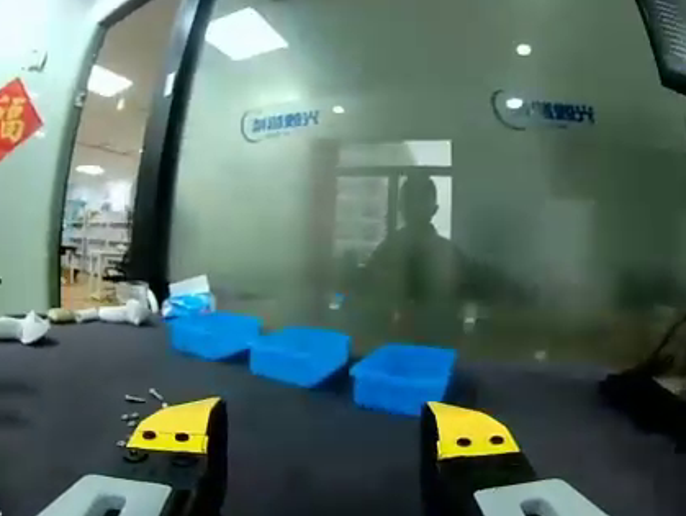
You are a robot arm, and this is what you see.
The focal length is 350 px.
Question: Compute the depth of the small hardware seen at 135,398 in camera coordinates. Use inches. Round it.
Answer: roughly 13 in

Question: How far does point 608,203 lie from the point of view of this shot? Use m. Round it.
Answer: roughly 0.55 m

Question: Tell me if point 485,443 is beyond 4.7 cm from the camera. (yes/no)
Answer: yes

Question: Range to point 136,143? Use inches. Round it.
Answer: roughly 51 in

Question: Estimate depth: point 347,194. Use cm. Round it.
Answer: roughly 77 cm

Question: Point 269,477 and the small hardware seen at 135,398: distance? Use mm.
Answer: roughly 211 mm

